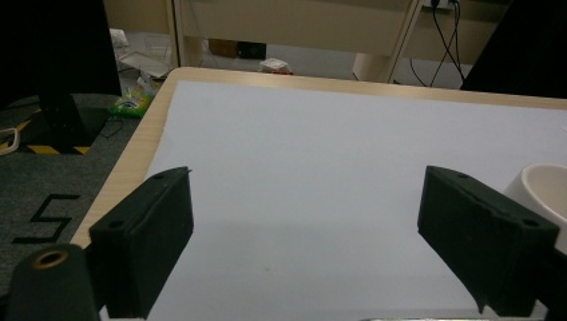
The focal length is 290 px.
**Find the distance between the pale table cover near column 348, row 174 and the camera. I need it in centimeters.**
26.2cm.

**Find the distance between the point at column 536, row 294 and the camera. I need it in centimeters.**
6.7cm.

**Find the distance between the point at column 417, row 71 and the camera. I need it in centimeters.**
217.2cm.

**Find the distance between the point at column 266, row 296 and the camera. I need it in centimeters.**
17.0cm.

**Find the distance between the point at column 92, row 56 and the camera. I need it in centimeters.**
111.8cm.

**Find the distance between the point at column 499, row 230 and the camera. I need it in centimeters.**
6.9cm.

